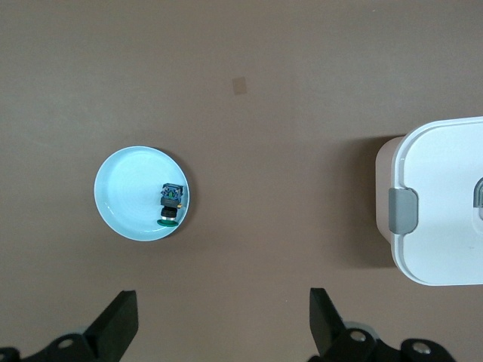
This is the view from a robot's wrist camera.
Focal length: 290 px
Determine whether the plate is narrower than 10 cm. Write 1 for yes and 0 for no.
=> 0
In three-dimensional space, how far apart are the plate located at x=124, y=191 and the switch located at x=171, y=204? Reply in plain English.
=> The vector from the plate to the switch has a length of 11 cm.
Camera-to-plate range? Reply in plain English.
=> In camera coordinates, the plate has a depth of 57 cm.
